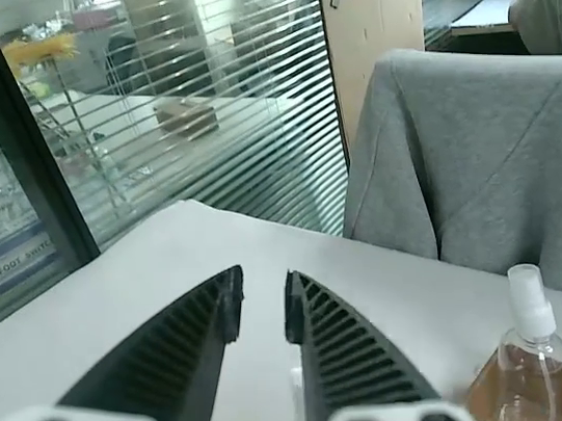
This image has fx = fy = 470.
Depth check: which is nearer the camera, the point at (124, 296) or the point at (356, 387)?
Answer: The point at (356, 387).
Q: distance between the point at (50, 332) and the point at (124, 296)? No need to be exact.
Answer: 10 cm.
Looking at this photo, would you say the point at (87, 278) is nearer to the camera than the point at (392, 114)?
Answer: No.
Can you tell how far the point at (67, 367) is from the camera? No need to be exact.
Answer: 55 cm.
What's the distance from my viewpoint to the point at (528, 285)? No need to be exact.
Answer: 30 cm.
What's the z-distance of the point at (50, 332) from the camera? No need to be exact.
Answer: 61 cm.
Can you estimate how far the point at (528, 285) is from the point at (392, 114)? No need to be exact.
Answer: 21 cm.
